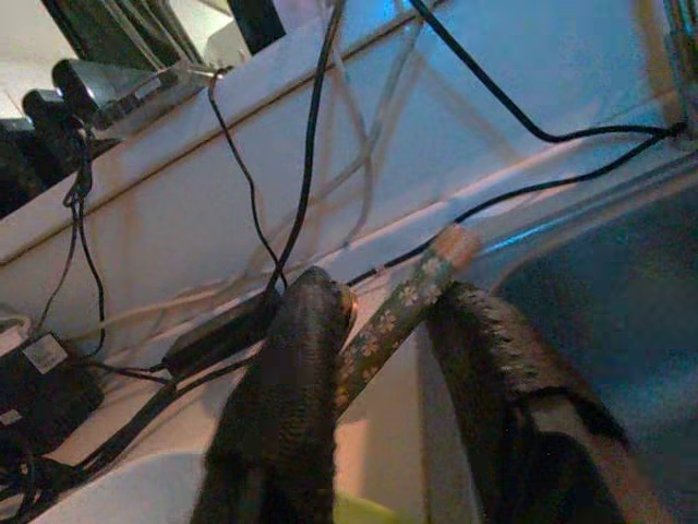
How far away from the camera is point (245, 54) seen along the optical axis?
1.465ft

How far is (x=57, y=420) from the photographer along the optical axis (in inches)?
18.27

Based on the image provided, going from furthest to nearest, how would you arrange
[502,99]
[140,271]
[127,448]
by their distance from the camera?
[140,271], [127,448], [502,99]

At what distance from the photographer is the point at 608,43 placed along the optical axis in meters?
0.36

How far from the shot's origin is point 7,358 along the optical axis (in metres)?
0.45

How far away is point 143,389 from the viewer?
0.48 metres

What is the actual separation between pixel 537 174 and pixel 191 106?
31.9 centimetres

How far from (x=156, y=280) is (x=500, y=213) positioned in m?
0.37

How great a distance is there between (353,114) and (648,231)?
0.25 meters

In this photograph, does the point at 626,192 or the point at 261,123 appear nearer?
the point at 626,192

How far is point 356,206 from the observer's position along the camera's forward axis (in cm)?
43.9

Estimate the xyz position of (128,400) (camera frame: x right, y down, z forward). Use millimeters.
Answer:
(-241, 150, 475)

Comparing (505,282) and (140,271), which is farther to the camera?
(140,271)

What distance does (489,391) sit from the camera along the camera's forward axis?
66 mm

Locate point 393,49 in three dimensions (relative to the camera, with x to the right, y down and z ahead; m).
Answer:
(0.036, -0.179, 0.374)

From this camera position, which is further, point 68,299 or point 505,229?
point 68,299

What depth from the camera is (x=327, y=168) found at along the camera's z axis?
421 mm

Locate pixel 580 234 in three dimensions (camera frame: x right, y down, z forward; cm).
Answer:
(17.1, -2.0, 32.6)

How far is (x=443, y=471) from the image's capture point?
0.616 ft

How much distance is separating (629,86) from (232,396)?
1.404ft

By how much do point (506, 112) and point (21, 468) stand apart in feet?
1.76

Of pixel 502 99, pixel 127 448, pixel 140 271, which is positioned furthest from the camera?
pixel 140 271

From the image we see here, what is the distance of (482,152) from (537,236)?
0.345 feet
